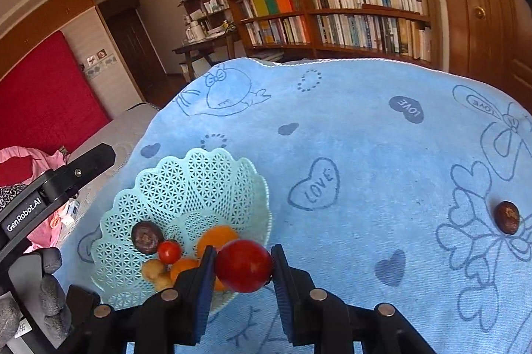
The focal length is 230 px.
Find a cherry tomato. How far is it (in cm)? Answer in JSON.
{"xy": [242, 264], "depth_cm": 10.1}
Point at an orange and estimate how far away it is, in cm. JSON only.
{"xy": [218, 235], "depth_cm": 21.6}
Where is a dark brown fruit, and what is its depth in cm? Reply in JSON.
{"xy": [147, 235], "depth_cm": 25.2}
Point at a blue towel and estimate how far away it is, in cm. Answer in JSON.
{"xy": [387, 165], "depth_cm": 24.0}
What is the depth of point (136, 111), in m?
2.028
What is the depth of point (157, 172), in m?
0.294
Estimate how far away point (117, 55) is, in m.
2.675
